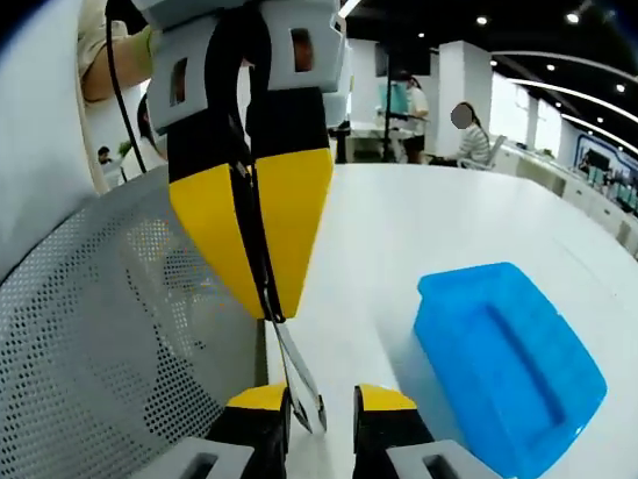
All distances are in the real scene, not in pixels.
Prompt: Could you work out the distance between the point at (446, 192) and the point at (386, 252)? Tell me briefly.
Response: Around 33 cm, point to point.

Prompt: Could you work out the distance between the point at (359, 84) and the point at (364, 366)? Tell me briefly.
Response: Around 436 cm, point to point.

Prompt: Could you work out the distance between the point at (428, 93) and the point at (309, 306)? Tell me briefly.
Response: Around 464 cm, point to point.

